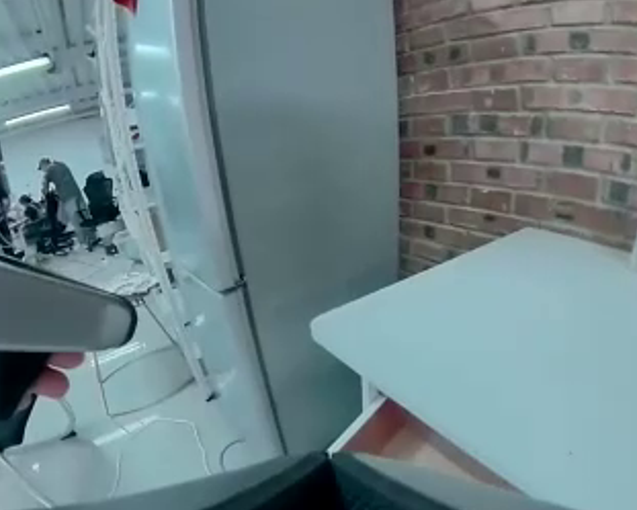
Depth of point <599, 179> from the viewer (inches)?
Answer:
Roughly 18.4 inches
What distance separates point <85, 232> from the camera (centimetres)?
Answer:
Roughly 385.3 centimetres
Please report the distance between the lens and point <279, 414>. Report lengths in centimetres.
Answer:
Roughly 72.3 centimetres
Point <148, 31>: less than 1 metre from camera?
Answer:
Yes
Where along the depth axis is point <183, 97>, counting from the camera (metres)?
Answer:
Roughly 0.448 metres
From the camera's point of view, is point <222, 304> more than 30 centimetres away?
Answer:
Yes
